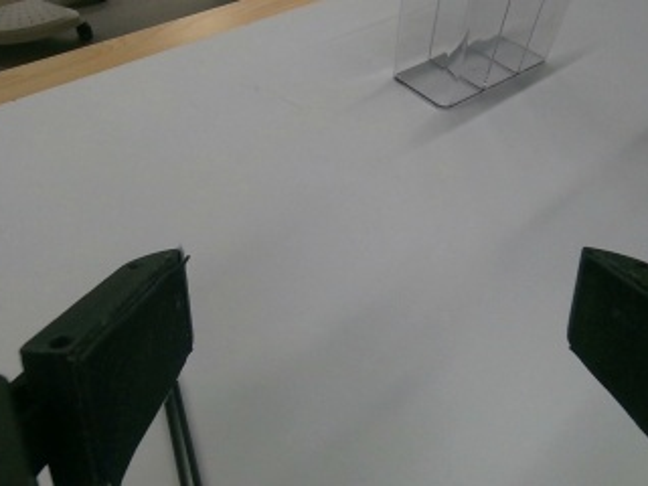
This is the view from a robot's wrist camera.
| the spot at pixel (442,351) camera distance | 0.20 metres |
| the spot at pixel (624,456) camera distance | 0.17 metres |
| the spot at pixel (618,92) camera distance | 0.33 metres |
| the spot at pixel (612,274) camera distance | 0.08 metres |
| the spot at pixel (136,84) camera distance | 0.35 metres |
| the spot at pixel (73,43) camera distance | 1.60 metres |
